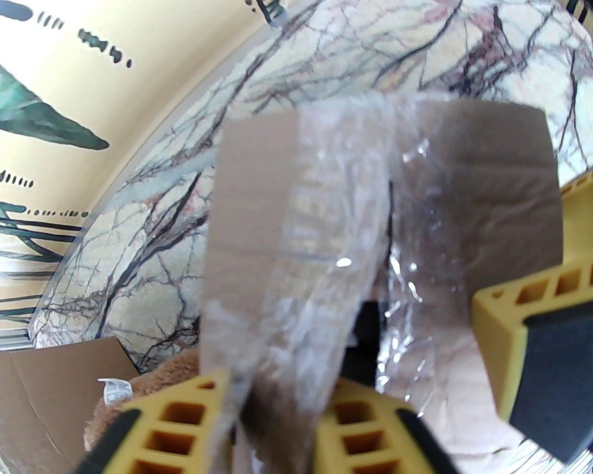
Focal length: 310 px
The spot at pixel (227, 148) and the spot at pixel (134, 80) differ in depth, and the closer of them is the spot at pixel (227, 148).
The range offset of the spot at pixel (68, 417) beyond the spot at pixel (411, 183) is 11.3 cm.
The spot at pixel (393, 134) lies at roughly 8.8 cm from the camera.
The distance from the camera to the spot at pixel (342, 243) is 8.6 cm.
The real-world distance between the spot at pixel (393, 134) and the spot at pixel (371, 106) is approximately 1.2 cm.
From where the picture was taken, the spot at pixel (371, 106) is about 9.1 cm away.
